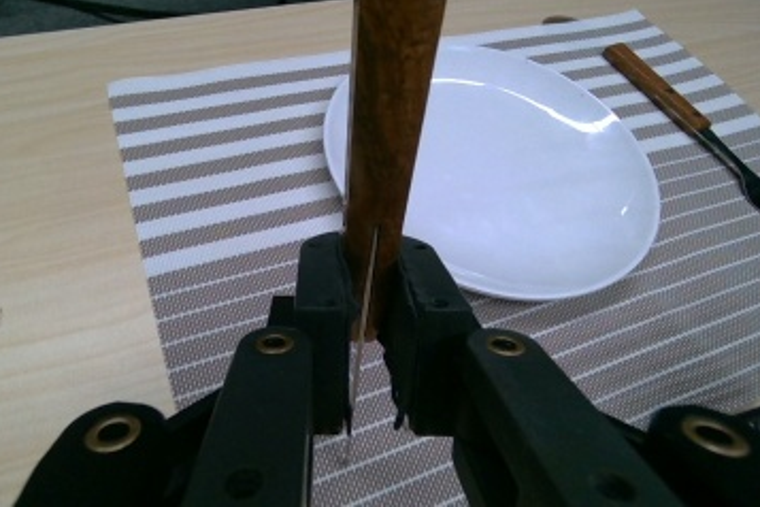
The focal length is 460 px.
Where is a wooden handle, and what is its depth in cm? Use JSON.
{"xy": [618, 54], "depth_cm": 35.7}
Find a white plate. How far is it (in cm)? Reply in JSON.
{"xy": [533, 207], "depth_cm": 26.9}
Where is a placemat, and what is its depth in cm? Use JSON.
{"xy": [663, 341], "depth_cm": 23.6}
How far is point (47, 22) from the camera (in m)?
1.30
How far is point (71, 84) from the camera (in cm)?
29.5
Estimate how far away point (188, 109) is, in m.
0.29
